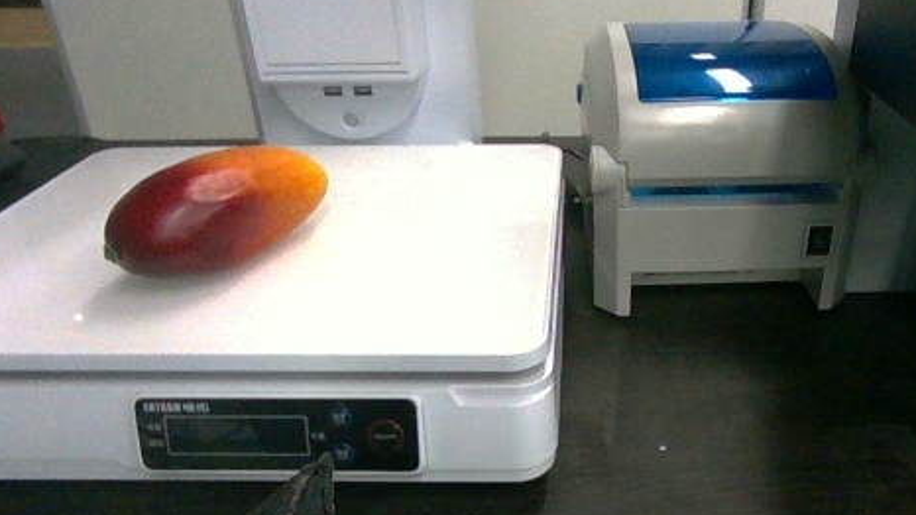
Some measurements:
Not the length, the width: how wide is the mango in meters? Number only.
0.061
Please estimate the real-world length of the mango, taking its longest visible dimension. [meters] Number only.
0.115
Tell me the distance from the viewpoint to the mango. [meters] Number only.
0.390
